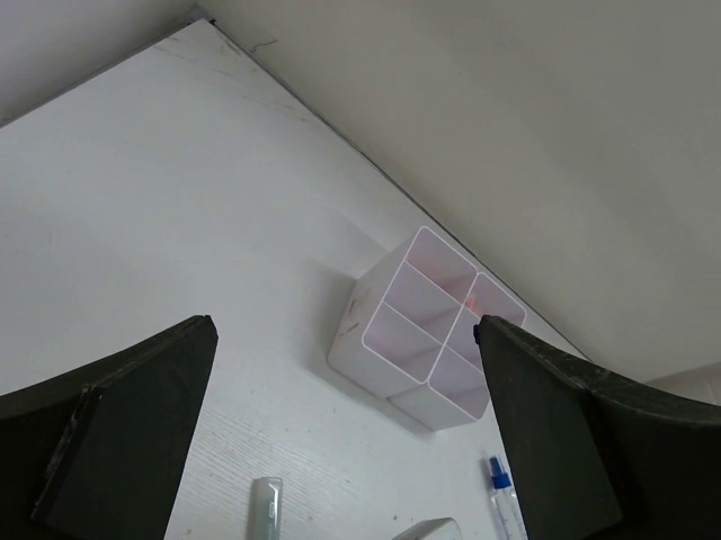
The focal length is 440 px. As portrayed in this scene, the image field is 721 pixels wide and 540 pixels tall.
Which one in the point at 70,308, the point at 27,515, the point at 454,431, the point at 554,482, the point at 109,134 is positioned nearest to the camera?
the point at 27,515

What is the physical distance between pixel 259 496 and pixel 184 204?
30.9 centimetres

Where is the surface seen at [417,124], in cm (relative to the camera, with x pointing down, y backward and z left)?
(-24.3, -70.3, -8.6)

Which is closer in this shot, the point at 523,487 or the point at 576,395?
the point at 576,395

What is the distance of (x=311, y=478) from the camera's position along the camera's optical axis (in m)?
0.433

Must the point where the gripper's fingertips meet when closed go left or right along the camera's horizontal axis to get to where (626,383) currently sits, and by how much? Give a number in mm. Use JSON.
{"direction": "right", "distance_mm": 58}

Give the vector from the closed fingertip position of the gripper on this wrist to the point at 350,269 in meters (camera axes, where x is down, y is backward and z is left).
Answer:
(-0.026, -0.453, 0.011)

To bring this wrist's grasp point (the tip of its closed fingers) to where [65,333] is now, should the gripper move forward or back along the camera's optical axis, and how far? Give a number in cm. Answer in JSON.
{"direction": "forward", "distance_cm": 20.8}

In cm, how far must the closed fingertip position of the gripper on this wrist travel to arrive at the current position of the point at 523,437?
6.5

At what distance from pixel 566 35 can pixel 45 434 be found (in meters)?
0.673

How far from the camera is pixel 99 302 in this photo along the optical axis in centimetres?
38.5

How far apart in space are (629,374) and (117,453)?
3.596 feet

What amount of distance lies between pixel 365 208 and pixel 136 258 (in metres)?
0.353

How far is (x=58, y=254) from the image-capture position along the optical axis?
38.0cm

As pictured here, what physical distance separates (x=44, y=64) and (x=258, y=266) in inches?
11.43

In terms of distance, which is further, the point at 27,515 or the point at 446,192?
the point at 446,192

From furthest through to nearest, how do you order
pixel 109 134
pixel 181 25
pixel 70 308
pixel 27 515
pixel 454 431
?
1. pixel 181 25
2. pixel 454 431
3. pixel 109 134
4. pixel 70 308
5. pixel 27 515

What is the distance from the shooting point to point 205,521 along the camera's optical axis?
0.360 metres

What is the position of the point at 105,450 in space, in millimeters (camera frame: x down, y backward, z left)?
(35, -87, 52)

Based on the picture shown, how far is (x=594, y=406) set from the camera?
0.077 m

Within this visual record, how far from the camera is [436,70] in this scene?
2.092 feet

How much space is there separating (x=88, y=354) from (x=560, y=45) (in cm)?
64.5

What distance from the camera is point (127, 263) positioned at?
415 mm

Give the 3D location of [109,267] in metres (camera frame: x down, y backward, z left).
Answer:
(-0.008, -0.404, 0.234)

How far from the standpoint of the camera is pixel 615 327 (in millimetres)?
882

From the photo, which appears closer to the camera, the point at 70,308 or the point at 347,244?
the point at 70,308

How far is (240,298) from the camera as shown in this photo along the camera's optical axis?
0.475m
